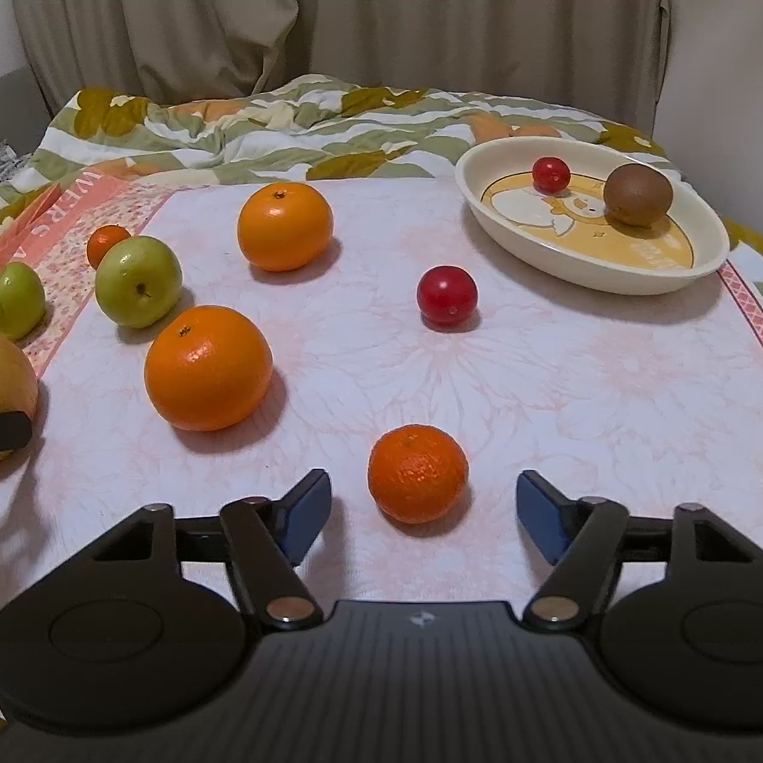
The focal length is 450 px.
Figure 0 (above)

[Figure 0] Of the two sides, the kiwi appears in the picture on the right.
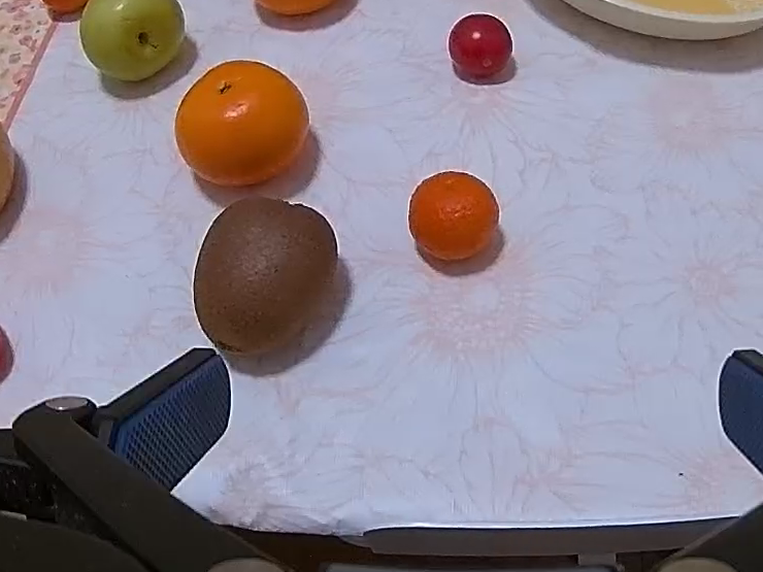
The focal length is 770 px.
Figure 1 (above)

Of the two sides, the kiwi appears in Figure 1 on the left.
